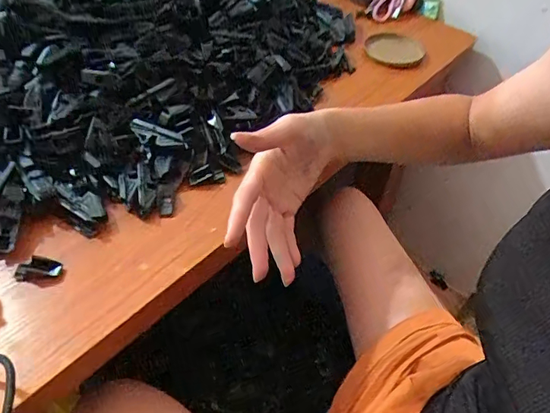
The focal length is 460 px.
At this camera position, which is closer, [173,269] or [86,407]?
[173,269]

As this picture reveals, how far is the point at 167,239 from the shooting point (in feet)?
1.567

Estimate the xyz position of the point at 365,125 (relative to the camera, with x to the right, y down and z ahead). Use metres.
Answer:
(0.085, -0.076, 0.430)

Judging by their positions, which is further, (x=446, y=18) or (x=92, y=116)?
(x=446, y=18)

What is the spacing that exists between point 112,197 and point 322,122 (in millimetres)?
257

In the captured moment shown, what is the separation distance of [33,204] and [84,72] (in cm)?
19.5

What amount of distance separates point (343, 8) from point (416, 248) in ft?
2.096

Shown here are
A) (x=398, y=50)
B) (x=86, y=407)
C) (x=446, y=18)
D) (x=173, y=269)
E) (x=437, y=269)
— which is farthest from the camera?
(x=437, y=269)

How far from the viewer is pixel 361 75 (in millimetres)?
700

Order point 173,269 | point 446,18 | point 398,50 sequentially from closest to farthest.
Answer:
point 173,269, point 398,50, point 446,18

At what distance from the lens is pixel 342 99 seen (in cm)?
66.5

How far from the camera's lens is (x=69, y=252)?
46.4cm

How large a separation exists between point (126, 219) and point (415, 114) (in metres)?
0.319

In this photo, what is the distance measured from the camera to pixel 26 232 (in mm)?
470

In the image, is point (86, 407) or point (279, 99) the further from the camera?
point (279, 99)

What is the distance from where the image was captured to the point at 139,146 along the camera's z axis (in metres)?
0.541

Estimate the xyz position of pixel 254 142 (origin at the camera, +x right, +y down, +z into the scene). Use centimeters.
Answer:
(-1.5, -4.7, 34.1)

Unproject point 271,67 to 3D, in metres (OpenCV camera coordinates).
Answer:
(-0.004, -0.179, 0.596)

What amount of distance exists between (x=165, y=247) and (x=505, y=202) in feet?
3.392

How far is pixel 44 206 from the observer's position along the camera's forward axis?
48.2 centimetres

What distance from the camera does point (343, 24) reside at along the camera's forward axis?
752 millimetres

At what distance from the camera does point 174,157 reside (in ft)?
1.744

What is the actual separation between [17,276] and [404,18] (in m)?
0.721
